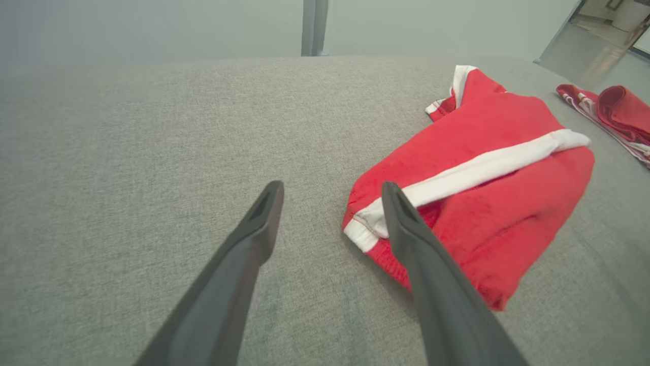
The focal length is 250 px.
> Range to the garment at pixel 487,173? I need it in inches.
6.5 inches
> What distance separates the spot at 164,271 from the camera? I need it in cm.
14.8 centimeters
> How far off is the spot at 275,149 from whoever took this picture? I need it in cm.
22.3 centimeters
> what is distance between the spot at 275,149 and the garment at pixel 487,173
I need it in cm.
16.6 centimeters
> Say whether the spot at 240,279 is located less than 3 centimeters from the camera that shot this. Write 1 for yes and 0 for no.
0
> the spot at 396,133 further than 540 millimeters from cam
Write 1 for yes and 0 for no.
0
